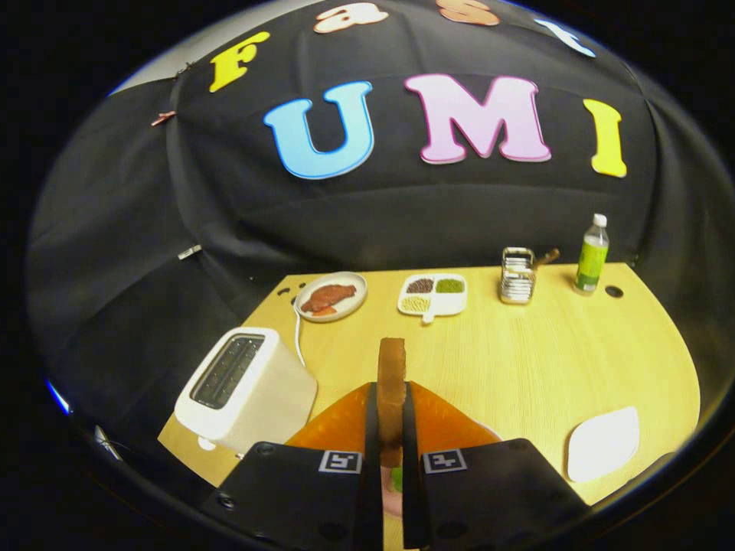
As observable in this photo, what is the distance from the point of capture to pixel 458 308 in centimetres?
48.6

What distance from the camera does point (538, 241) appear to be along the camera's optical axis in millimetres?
578

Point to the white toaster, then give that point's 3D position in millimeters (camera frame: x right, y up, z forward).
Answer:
(245,389), at (-130, -132, 212)

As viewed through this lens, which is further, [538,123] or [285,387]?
[538,123]

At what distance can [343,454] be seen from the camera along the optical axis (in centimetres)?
6.3

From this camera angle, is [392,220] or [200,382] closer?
[200,382]

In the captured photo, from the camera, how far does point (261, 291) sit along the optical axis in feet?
3.09

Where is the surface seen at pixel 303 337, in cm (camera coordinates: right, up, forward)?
(-14.0, -15.2, 51.5)

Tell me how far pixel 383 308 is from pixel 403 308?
0.185ft

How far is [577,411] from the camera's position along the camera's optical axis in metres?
0.21

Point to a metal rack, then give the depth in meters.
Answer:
(517, 275), 0.451 meters

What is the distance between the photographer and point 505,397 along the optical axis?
0.28 m

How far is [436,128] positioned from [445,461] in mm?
664

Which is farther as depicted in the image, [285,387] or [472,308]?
[472,308]

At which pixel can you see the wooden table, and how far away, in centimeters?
(532, 360), 32.9 centimeters

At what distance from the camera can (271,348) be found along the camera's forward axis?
0.27 meters

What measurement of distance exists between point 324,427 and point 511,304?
50.1 centimetres

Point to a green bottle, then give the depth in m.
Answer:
(592, 256), 0.372 m

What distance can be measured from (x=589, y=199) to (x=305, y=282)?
0.91 meters

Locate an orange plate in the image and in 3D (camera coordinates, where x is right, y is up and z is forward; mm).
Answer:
(444,425), at (30, -71, 83)

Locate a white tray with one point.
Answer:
(602, 444)

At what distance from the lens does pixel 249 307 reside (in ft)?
3.10

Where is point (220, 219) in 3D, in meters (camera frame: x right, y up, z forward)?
(-0.551, 0.242, 0.802)
